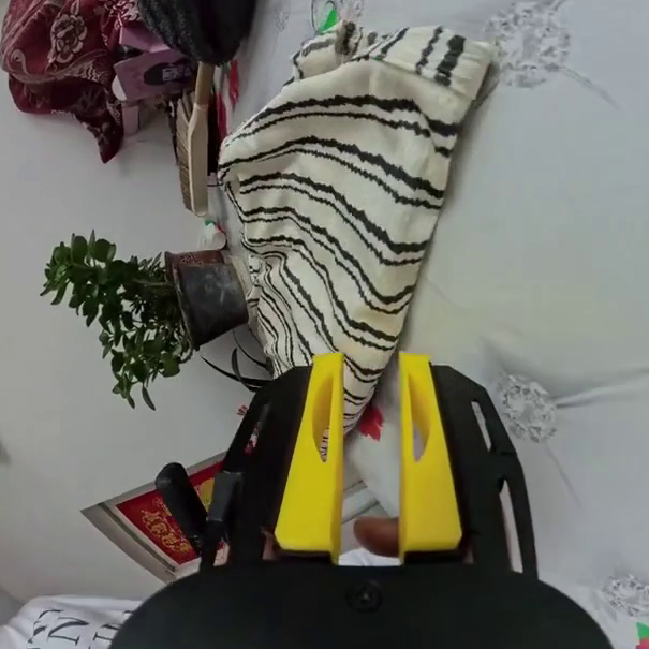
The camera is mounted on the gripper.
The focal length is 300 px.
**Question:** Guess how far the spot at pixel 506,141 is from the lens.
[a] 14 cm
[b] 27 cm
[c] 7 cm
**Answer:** c

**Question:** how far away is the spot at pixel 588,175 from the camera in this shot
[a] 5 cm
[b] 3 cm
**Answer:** a

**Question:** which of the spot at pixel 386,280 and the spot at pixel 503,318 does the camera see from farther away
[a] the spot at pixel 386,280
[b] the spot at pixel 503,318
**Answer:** a

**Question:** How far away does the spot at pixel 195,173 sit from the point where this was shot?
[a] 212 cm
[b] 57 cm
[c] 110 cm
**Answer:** b

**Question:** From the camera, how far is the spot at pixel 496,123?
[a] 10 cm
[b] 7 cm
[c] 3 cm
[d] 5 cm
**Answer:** b

